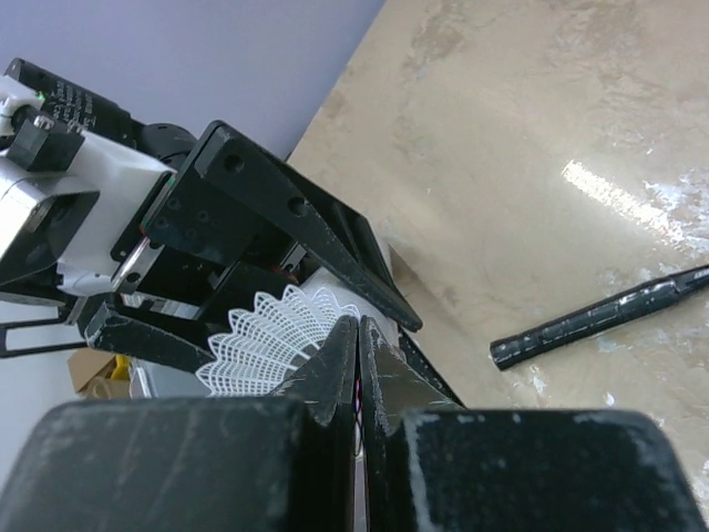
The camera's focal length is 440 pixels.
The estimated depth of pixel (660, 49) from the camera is 39.1 cm.
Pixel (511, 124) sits 47.6 cm from the camera.
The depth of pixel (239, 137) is 17.4 cm.
